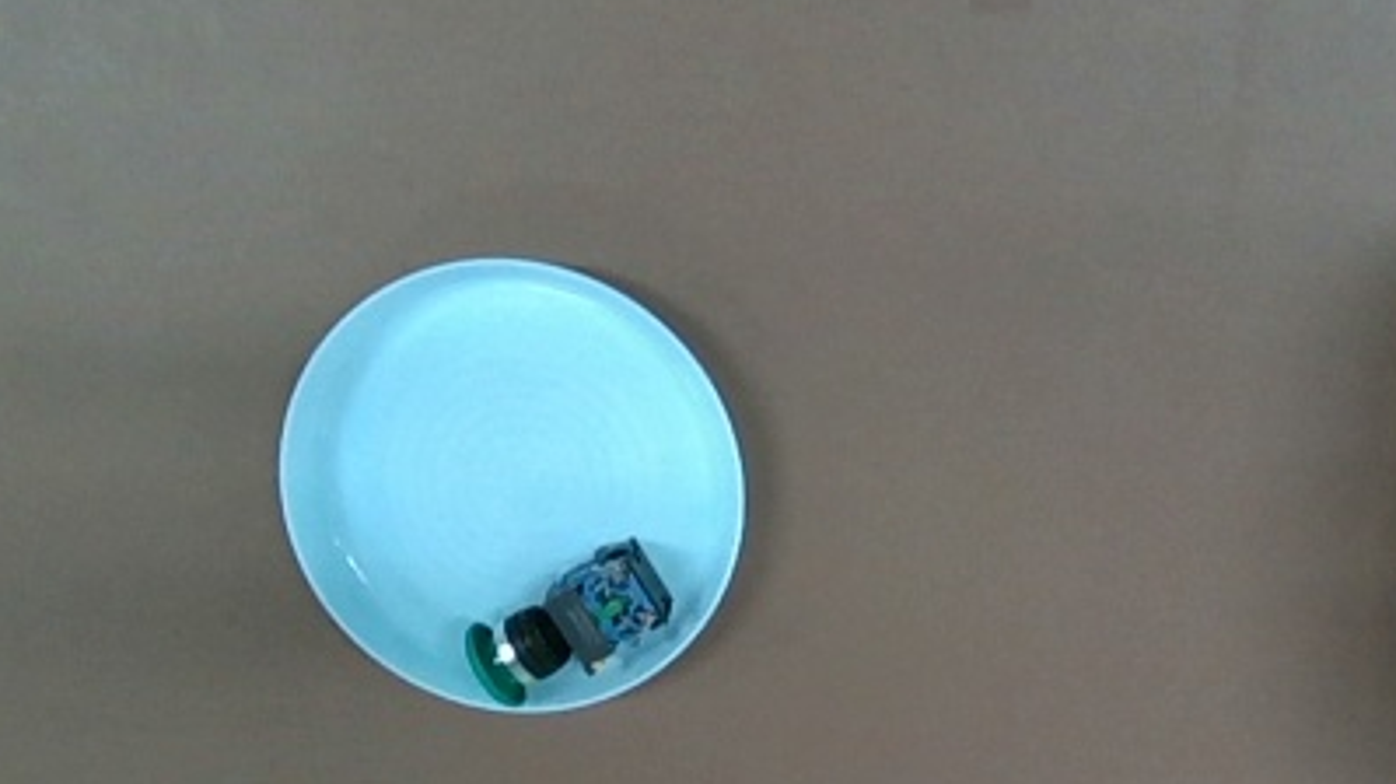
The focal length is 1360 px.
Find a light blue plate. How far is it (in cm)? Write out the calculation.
Location: (498, 421)
Endpoints: (357, 641), (669, 329)
Size in the image = √((669 - 357)² + (641 - 329)²) = 441 px
Physical size ≈ 18.3 cm
Distance = focal length · physical size / size in the image = 1360 · 18.3 / 441 = 56.4 cm
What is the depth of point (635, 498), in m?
0.549
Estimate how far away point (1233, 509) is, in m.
0.547
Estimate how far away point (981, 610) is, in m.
0.561
